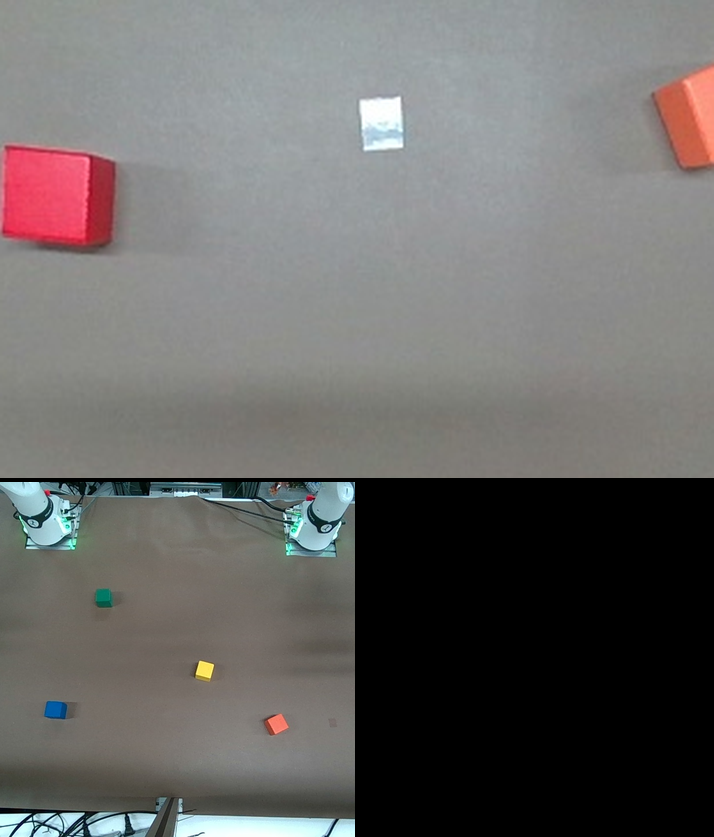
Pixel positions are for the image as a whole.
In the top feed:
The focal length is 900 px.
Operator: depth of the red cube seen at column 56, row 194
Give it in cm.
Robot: 48.6 centimetres.
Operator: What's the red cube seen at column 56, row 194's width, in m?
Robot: 0.062 metres wide.
